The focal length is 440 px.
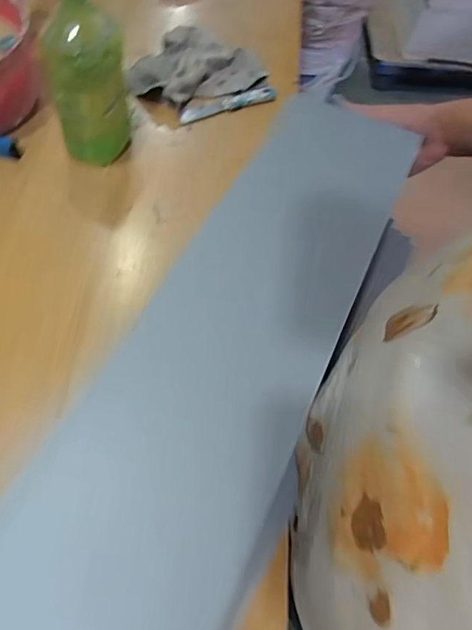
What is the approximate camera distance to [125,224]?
48.7 cm

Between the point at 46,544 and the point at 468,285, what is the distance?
340 millimetres

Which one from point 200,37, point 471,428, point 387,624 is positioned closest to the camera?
point 387,624

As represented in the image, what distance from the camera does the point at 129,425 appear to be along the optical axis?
41.7cm

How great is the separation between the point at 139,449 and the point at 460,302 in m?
0.29

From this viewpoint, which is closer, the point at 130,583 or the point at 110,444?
the point at 130,583

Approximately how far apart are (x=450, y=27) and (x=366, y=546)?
1842mm

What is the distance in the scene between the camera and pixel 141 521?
1.271 ft

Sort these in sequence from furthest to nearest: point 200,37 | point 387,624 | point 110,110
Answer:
point 200,37 > point 110,110 > point 387,624

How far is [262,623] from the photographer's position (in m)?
0.37

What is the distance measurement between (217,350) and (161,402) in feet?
0.24

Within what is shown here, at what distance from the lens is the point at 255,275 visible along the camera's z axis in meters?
0.43

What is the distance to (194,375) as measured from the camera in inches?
17.31

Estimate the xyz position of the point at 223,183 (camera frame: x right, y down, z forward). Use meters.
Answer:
(-0.019, -0.166, 0.540)

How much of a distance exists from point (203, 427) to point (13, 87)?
1.441ft

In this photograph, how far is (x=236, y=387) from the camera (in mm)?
441

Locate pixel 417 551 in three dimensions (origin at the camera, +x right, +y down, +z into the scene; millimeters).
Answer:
(66, 88, 202)

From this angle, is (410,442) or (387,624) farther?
(410,442)

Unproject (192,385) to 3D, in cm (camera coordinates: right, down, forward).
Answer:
(-4.7, 6.4, 43.8)

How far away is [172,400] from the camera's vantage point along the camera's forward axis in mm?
433

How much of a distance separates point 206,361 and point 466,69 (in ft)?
5.86

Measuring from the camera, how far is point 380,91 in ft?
5.62
